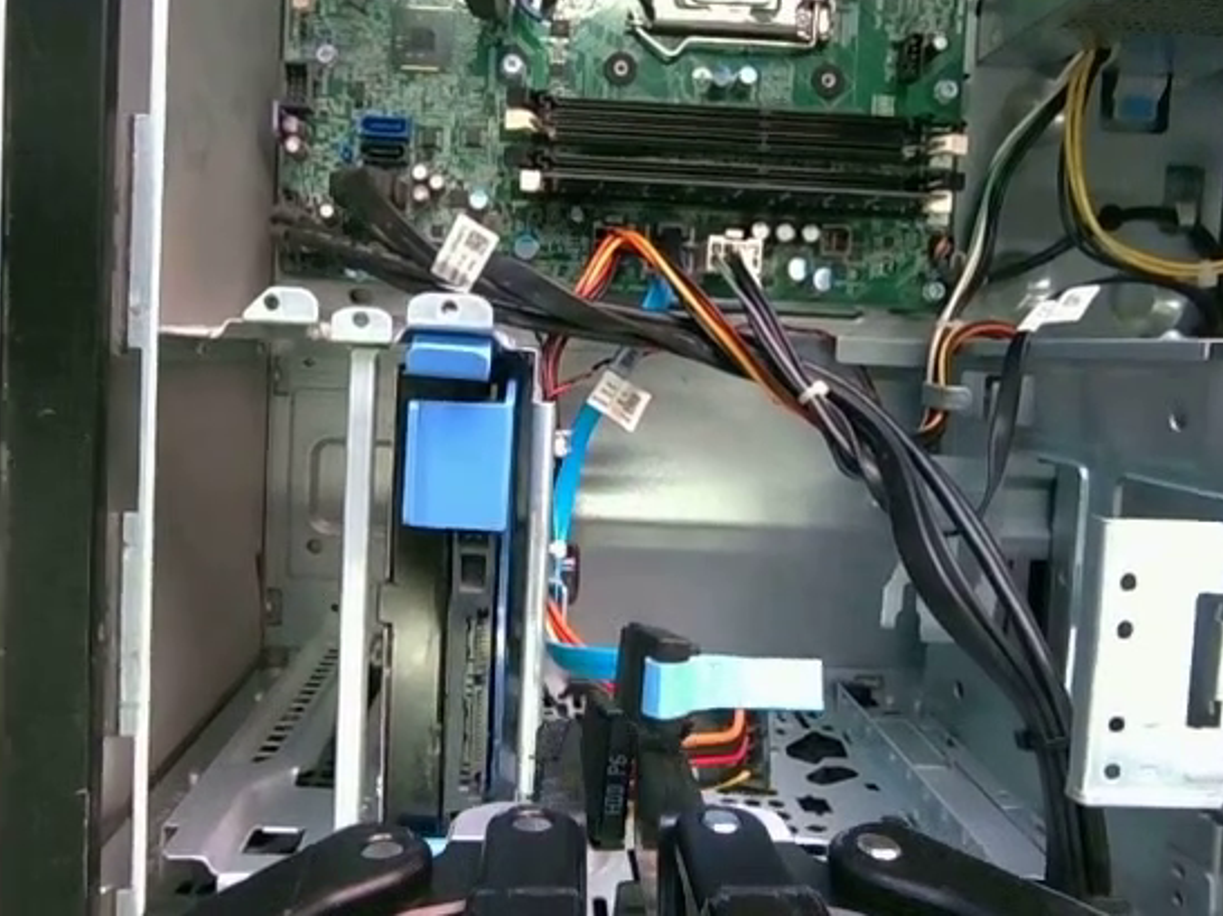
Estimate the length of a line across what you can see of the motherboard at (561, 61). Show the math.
Real size ≈ 24.2 cm
Opposite edges: (285, 50), (961, 77)
Size in the image = √((961 − 285)² + (77 − 50)²) = 677 px
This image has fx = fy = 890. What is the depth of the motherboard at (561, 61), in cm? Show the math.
Distance from the camera = focal length × real size ÷ size in the image = 890 × 24.2 ÷ 677 = 31.8 cm
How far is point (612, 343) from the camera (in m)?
0.270
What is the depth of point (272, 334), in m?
0.203
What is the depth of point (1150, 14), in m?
0.275
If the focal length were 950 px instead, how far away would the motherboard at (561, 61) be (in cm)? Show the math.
Distance from the camera = focal length × real size ÷ size in the image = 950 × 24.2 ÷ 677 = 34.0 cm
